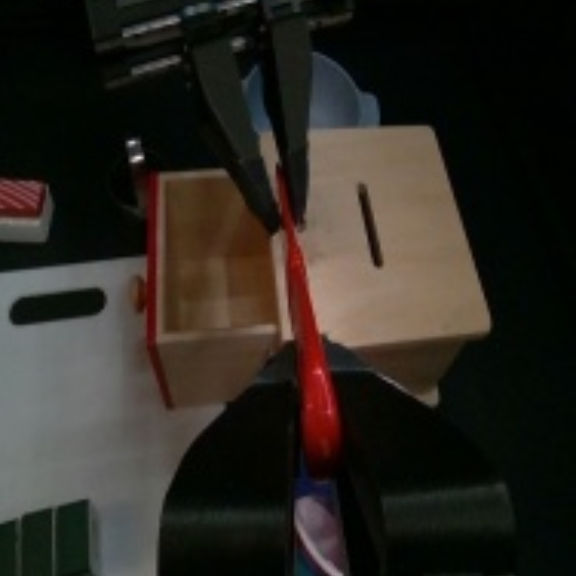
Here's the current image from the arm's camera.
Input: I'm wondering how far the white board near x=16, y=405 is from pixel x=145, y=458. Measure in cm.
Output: 11 cm
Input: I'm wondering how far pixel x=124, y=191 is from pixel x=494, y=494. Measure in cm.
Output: 45 cm
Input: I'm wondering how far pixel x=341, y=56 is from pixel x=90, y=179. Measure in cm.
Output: 33 cm
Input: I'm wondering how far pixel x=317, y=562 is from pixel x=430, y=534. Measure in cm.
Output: 30 cm
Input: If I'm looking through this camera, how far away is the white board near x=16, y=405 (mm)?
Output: 380 mm
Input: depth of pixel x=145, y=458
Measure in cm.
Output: 38 cm
